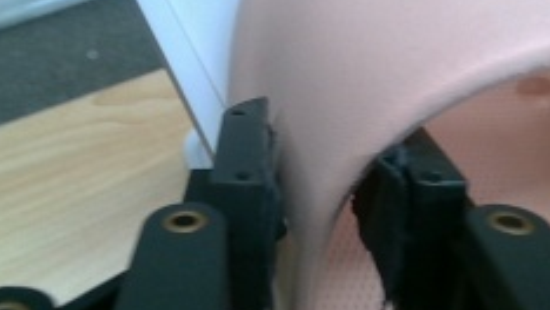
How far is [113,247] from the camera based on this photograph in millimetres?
307

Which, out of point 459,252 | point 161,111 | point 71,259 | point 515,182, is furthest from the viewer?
point 161,111

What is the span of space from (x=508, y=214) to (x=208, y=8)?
0.127 meters

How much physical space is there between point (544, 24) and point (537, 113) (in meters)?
0.088

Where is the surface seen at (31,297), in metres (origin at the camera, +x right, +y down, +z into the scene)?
(-0.030, 0.017, 0.062)

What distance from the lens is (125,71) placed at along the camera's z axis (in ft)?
3.542

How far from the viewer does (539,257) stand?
0.218 feet

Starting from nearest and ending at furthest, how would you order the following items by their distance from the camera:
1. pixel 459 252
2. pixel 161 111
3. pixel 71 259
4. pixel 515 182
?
pixel 459 252
pixel 515 182
pixel 71 259
pixel 161 111

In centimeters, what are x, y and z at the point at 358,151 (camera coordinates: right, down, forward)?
(1.4, -0.1, 8.4)

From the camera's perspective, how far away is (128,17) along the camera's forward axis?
1131mm

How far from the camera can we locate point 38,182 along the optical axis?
319mm

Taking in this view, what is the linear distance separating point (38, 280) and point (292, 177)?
258 mm

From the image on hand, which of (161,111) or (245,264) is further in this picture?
(161,111)

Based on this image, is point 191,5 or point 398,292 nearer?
point 398,292

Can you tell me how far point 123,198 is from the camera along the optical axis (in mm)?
319

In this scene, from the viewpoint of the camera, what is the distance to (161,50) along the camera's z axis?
0.164 metres

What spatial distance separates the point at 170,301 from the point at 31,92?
1.119 m

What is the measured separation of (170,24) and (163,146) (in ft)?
0.573

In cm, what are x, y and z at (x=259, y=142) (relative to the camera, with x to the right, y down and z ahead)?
(-0.3, -0.2, 9.0)

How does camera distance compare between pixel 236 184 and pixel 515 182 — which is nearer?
pixel 236 184

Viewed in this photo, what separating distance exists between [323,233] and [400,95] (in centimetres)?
2.6

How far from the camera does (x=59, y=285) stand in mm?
298

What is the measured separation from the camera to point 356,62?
92 mm
